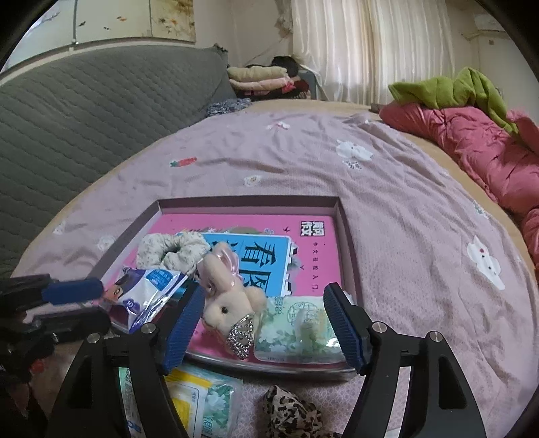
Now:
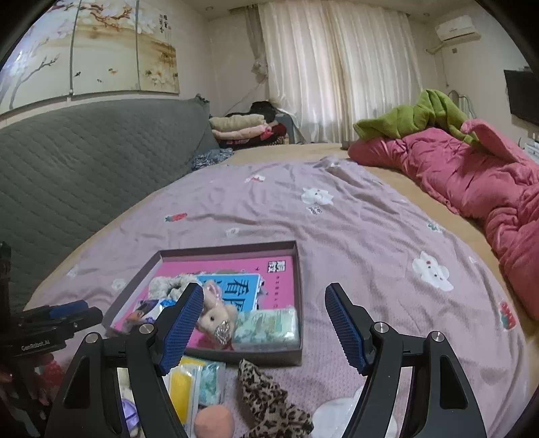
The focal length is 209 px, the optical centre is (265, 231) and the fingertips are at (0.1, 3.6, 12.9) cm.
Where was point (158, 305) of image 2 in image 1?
[143, 279]
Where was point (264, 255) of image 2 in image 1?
[296, 213]
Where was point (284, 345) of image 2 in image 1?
[336, 358]
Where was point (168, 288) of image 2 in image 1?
[164, 251]
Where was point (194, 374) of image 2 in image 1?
[194, 399]
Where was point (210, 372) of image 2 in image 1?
[220, 399]
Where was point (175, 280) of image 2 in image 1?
[173, 239]
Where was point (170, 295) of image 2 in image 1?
[165, 262]
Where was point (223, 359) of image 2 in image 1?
[239, 372]
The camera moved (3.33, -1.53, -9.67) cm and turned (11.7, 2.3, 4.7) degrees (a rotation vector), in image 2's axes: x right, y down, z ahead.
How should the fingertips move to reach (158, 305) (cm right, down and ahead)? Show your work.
Same point in image 1: (143, 279)
Lens distortion: too large to triangulate
Depth by eye ≈ 24.1 cm
Right of the camera ≈ -14.5 cm
Down from the camera ≈ 10.0 cm
Offset = (right, down, depth) - fingertips = (-14.5, 10.0, 24.1) - (0.1, 3.6, 12.9) = (-14.6, 6.4, 11.2) cm
Between the fingers? no
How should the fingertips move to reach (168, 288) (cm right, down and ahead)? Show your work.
Same point in image 1: (164, 251)
Lens distortion: too large to triangulate
Depth by eye ≈ 32.0 cm
Right of the camera ≈ -16.6 cm
Down from the camera ≈ 9.8 cm
Offset = (right, down, depth) - fingertips = (-16.6, 9.8, 32.0) - (0.1, 3.6, 12.9) = (-16.7, 6.2, 19.1) cm
Between the fingers? no
